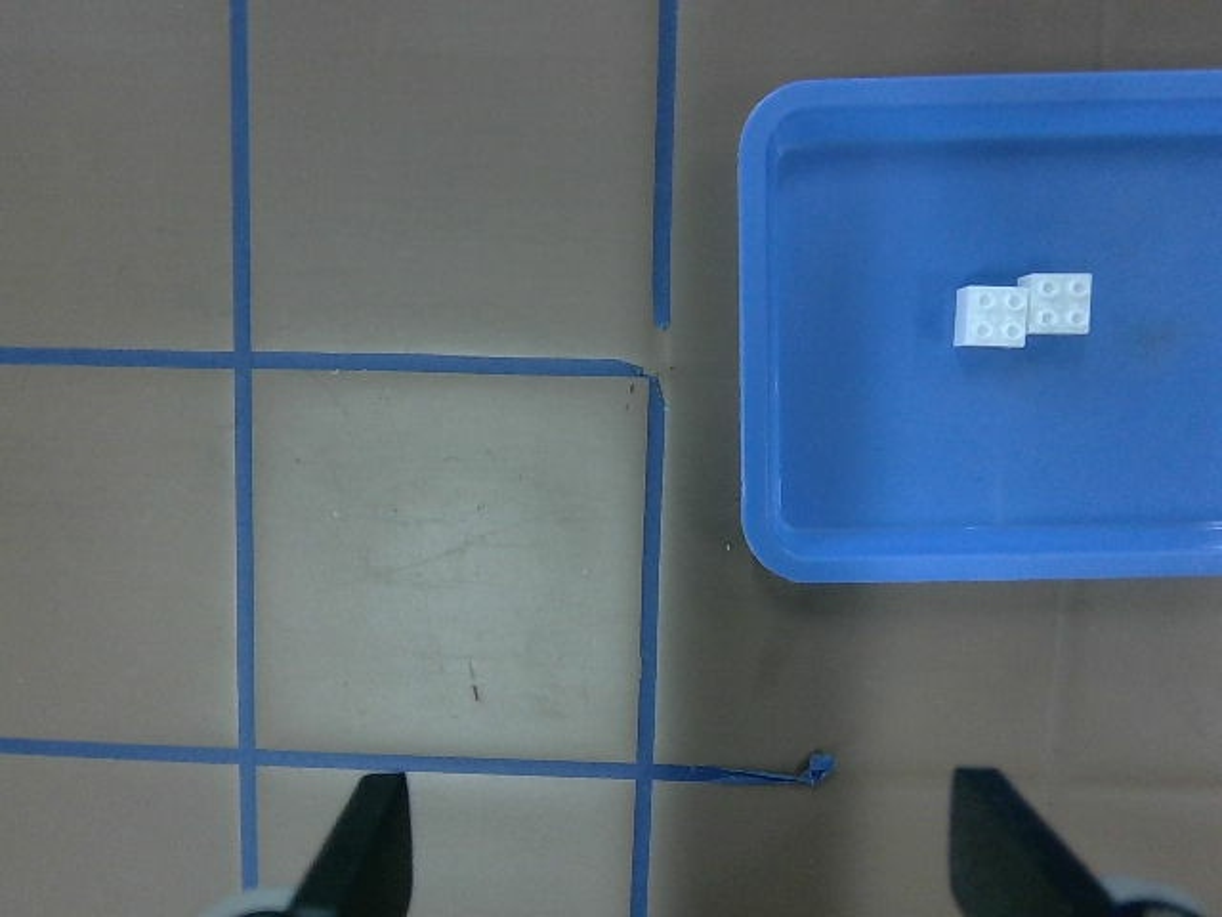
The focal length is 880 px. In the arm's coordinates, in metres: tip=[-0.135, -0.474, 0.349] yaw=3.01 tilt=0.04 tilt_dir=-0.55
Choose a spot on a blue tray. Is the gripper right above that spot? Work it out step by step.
Blue tray: pixel (909, 457)
Spot straight below the gripper: (658, 505)
Gap right in the image ≈ 0.143 m
Gap up in the image ≈ 0.026 m
Image right, in the arm's axes = (cos(yaw), sin(yaw)) = (cos(3.01), sin(3.01)) = (-0.991, 0.131)
Image up, in the arm's axes = (-sin(yaw), cos(yaw)) = (-0.131, -0.991)
Move = gap right × image right + gap up × image up = 0.143 × (-0.991, 0.131) + 0.026 × (-0.131, -0.991) = (-0.145, -0.007) m
New position = tip + move = (-0.135, -0.474) + (-0.145, -0.007) = (-0.280, -0.481) m
Length of the move = √((-0.145)² + (-0.007)²) = 0.145 m
Lined up (within 0.02 m)? 0.145 ≥ 0.02, so no
